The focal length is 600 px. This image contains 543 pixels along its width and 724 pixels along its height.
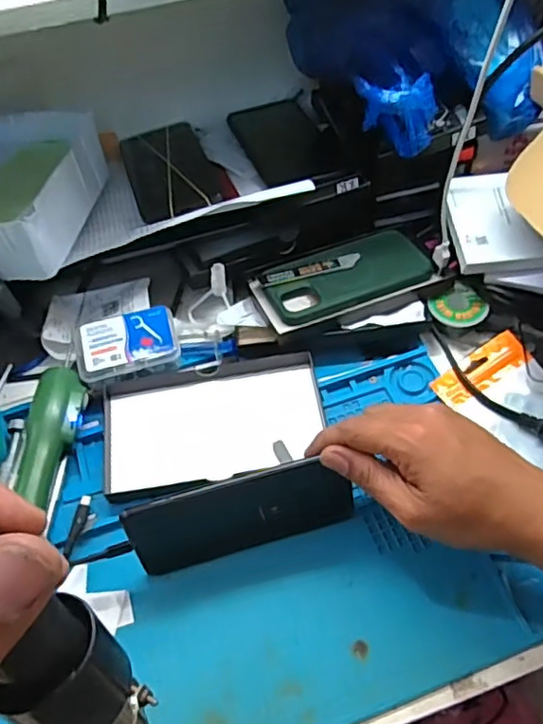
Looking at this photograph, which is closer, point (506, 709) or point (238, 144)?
point (506, 709)

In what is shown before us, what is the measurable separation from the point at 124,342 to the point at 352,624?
287mm

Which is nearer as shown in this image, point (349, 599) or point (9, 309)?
point (349, 599)

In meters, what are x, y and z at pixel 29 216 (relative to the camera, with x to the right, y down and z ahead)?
(-0.180, -0.108, 0.463)

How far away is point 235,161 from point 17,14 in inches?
10.15

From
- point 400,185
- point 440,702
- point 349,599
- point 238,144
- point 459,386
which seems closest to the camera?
point 440,702

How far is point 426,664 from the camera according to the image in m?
0.384

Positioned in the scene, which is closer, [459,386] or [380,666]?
[380,666]

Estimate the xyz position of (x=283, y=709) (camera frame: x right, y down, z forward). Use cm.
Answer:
(0.8, 22.5, 37.3)

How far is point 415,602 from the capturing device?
1.338ft

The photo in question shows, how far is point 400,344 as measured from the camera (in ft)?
1.797

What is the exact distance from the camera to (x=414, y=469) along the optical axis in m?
0.353

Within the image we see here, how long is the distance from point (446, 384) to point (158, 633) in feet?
0.988

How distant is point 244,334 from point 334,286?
91 millimetres

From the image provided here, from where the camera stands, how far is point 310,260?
0.563m

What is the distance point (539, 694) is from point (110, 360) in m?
0.437

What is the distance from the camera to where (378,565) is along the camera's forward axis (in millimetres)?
425

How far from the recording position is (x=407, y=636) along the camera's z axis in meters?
0.395

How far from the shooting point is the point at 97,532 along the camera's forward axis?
0.451m

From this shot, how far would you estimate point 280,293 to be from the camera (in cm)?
53.9

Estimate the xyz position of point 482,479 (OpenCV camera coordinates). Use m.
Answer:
(0.124, 0.069, 0.343)

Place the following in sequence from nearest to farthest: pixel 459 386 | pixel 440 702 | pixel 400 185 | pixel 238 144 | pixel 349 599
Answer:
pixel 440 702 < pixel 349 599 < pixel 459 386 < pixel 400 185 < pixel 238 144

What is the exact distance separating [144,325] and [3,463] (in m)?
0.156
